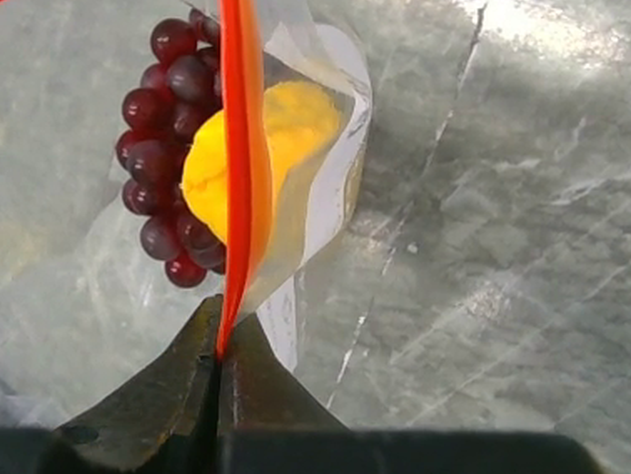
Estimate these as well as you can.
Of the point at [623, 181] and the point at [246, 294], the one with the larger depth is the point at [623, 181].
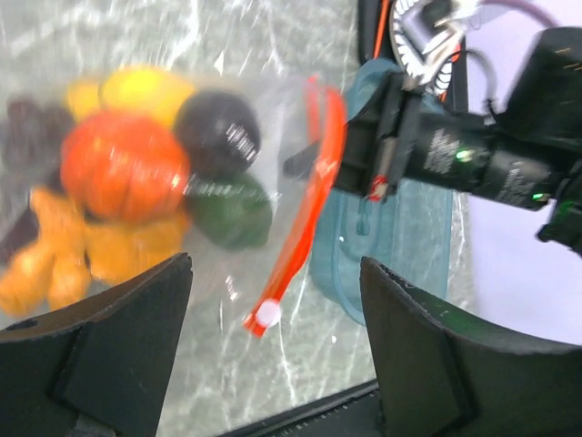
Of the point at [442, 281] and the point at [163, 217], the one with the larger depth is the point at [442, 281].
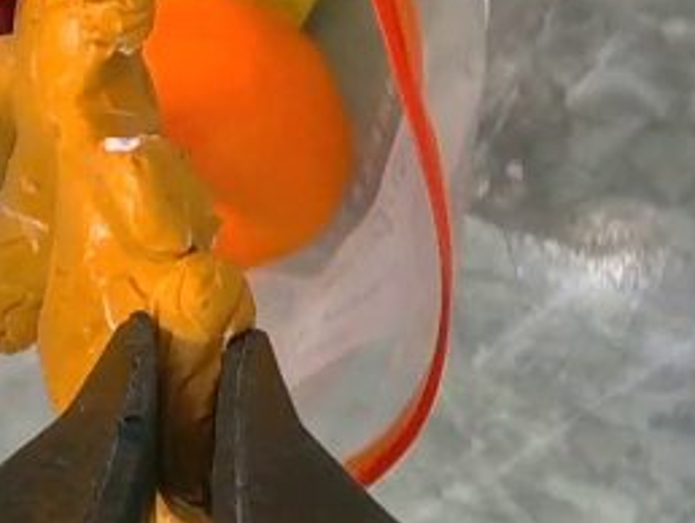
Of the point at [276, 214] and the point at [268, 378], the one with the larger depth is the point at [276, 214].
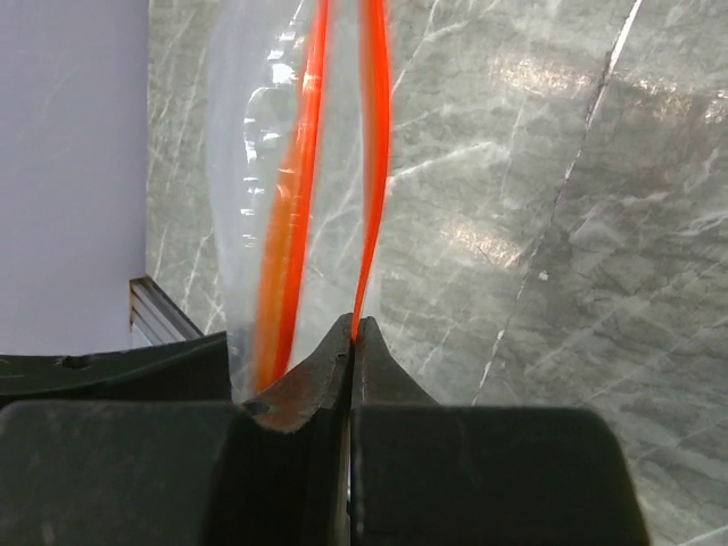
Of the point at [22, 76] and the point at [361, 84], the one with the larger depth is the point at [22, 76].
